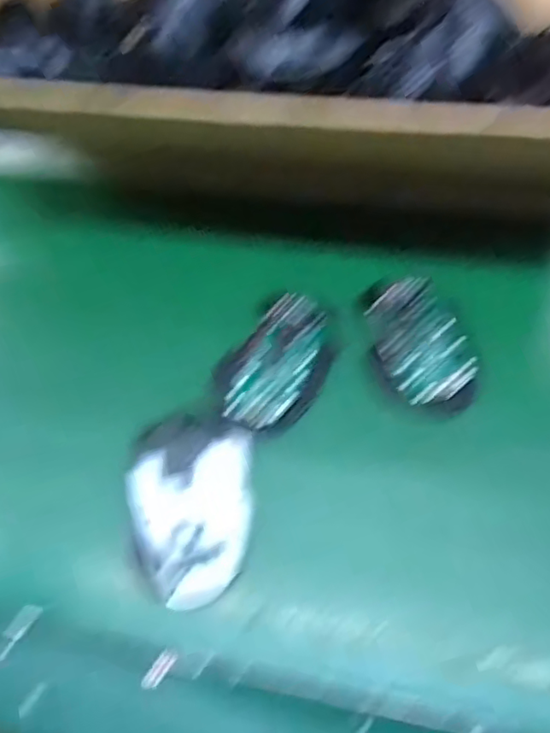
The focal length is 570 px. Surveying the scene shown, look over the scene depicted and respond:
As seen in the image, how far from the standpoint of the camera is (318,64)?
18.10 inches

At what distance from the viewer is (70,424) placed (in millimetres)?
846

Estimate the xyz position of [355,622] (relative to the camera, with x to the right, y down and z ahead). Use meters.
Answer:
(0.044, 0.141, 0.316)

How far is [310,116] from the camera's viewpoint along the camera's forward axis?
0.376 metres

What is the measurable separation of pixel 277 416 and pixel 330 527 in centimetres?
8.3

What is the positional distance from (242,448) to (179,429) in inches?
1.68

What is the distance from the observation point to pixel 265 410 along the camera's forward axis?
38.7 cm

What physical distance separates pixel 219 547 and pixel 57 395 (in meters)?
0.584

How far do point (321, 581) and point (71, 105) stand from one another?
13.90 inches

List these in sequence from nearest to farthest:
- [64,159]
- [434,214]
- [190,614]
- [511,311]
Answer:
[190,614] → [511,311] → [434,214] → [64,159]

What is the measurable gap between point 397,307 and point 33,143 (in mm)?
459

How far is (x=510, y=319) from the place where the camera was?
0.430 meters

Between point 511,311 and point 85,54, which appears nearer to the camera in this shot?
point 511,311

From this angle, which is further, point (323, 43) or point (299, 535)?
point (323, 43)

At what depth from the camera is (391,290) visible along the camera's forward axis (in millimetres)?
419

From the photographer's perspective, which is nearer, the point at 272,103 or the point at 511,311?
the point at 272,103

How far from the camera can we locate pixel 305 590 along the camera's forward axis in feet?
1.046

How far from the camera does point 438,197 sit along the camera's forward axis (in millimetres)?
522

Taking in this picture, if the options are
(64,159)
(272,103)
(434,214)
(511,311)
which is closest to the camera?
(272,103)

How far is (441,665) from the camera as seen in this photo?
0.311m

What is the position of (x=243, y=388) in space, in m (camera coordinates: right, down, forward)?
(-0.021, 0.015, 0.395)

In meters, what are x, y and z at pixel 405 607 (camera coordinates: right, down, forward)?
(0.073, 0.136, 0.324)

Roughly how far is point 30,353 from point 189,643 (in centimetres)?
59.2
